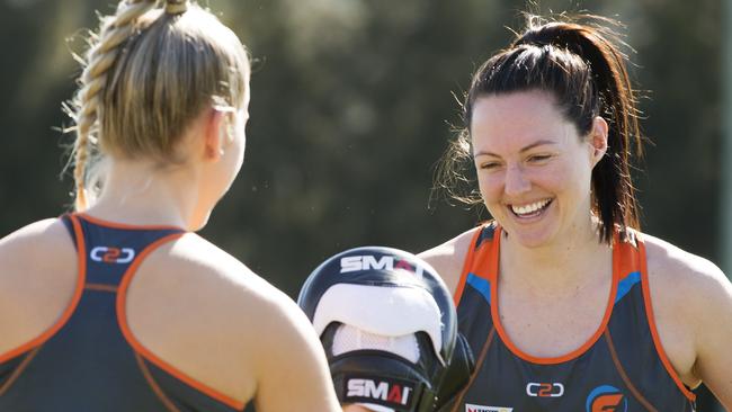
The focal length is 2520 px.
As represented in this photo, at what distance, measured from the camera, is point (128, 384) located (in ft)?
14.7

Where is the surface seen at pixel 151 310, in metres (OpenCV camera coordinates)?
(-0.39, 0.19, 4.55)

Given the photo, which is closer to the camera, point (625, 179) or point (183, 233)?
point (183, 233)

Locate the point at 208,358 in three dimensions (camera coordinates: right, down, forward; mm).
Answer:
(-282, 274, 4539)

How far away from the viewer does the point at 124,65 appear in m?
4.71

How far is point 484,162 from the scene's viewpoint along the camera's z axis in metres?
7.32

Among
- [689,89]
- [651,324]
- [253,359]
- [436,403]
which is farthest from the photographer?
[689,89]

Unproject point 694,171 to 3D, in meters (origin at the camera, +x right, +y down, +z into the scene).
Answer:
(3.94, -0.41, 30.28)

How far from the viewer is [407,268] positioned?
5.66 m

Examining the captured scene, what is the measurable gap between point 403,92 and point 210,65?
1115 inches

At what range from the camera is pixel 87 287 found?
4547 millimetres

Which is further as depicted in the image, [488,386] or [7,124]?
[7,124]

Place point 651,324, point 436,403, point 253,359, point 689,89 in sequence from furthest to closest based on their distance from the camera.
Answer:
point 689,89, point 651,324, point 436,403, point 253,359

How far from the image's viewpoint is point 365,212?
31812 mm

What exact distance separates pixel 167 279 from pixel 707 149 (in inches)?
1042

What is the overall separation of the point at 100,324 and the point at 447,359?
1163 mm

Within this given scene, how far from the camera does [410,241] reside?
31062 mm

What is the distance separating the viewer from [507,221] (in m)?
7.37

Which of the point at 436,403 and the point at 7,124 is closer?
the point at 436,403

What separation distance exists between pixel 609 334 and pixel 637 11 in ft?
81.9

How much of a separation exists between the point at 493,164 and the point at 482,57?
73.9 ft

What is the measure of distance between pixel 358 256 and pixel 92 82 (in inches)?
44.0

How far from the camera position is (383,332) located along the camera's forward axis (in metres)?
5.32
